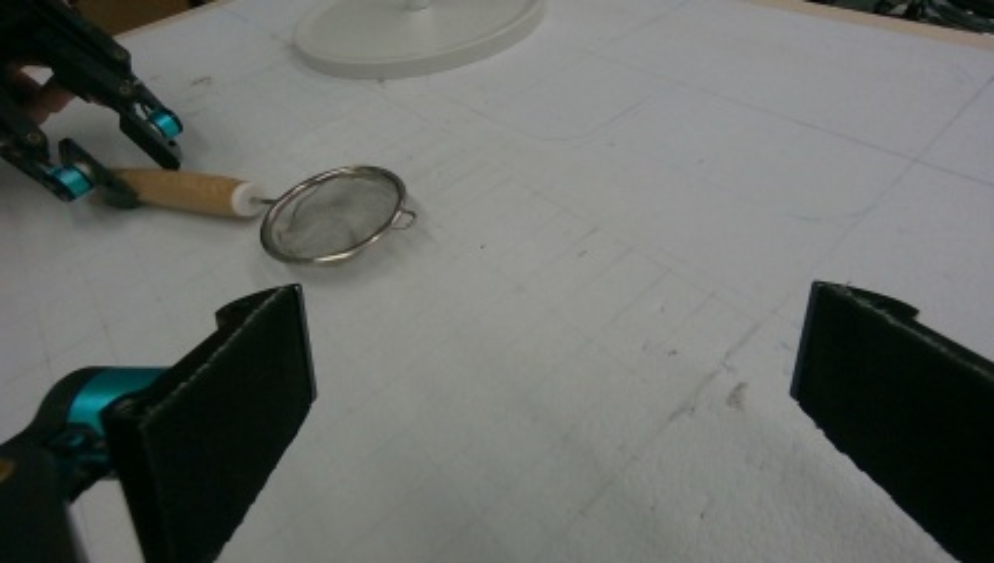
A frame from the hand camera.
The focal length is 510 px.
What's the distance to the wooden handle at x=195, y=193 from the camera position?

26.5 cm

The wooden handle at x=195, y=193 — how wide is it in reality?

2.1 cm

